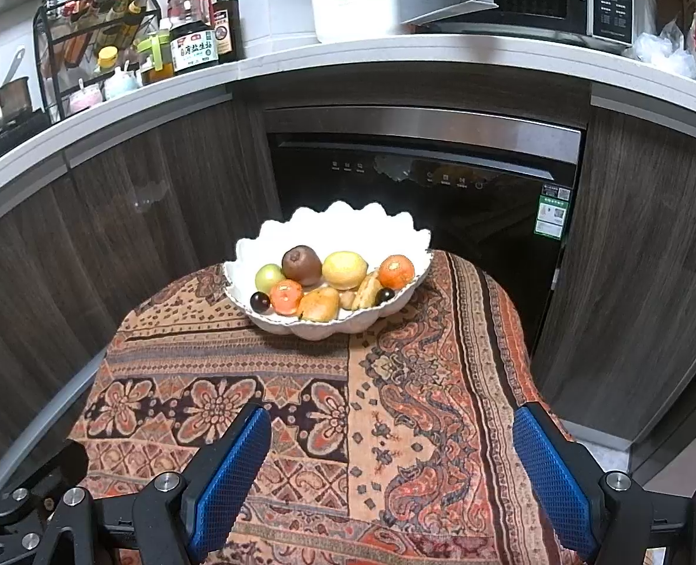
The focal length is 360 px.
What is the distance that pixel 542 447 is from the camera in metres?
0.08

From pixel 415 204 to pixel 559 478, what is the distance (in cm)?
58.0

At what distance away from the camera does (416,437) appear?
0.32 metres

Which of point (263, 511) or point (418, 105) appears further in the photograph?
point (418, 105)

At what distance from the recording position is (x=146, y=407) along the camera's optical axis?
1.265 feet

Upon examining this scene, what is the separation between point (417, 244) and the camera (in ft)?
1.64

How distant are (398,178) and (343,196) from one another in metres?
0.13

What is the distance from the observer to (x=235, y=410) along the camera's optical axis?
377mm

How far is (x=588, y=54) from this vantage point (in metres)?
0.30

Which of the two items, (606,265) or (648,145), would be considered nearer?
(648,145)

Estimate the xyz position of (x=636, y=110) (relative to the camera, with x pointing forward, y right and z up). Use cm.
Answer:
(31.5, 35.7, 23.2)

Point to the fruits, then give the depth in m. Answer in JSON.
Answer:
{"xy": [336, 282], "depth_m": 0.486}

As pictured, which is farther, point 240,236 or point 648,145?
point 240,236

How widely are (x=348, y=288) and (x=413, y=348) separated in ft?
0.43

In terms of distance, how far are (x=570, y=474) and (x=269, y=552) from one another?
28.3 centimetres

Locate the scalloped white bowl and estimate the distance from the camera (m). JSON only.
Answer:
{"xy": [327, 232], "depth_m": 0.587}

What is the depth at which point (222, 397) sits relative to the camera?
15.49 inches

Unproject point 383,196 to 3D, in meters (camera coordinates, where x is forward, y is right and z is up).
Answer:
(0.643, 0.062, 0.157)

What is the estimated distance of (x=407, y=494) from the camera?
275mm
